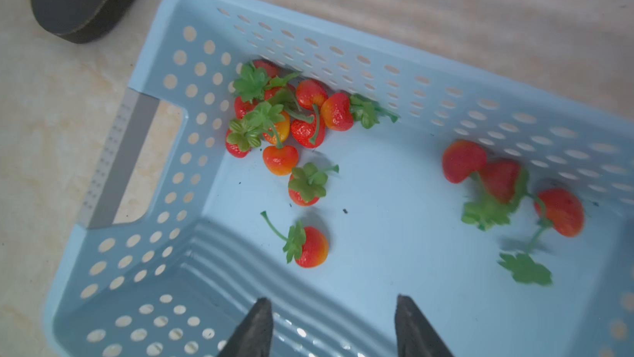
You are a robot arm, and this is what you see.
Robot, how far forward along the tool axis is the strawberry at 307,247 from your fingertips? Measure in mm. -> about 73 mm
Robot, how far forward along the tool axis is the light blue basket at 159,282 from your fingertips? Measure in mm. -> about 71 mm
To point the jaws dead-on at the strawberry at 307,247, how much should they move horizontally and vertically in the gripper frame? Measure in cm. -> left by 2 cm and down by 5 cm
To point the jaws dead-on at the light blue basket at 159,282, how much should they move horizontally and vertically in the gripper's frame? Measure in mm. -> left by 136 mm and down by 85 mm
